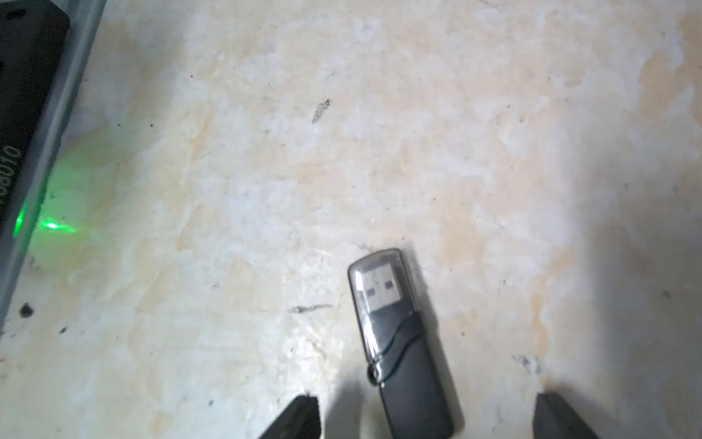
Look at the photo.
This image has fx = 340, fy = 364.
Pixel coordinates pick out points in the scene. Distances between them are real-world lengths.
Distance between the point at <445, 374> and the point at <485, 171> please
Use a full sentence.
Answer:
The direct distance between the point at <445, 374> and the point at <485, 171> works out to 2.4 inches.
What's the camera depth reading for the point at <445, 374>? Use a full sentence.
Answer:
The camera's distance to the point at <445, 374> comes out to 3.8 inches.
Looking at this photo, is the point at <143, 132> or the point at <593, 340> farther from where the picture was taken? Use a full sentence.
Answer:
Ranking the point at <143, 132> and the point at <593, 340> by depth, the farther comes out as the point at <143, 132>.
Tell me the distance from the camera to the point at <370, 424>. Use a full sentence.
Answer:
The distance from the camera to the point at <370, 424> is 3.9 inches.
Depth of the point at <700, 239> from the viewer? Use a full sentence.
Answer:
In camera coordinates, the point at <700, 239> has a depth of 3.4 inches.
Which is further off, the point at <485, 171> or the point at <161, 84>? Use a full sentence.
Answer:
Depth comparison of the point at <485, 171> and the point at <161, 84>: the farther is the point at <161, 84>.
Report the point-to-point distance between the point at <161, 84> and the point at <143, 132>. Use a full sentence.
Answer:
Taking depth into account, the point at <161, 84> and the point at <143, 132> are 0.9 inches apart.
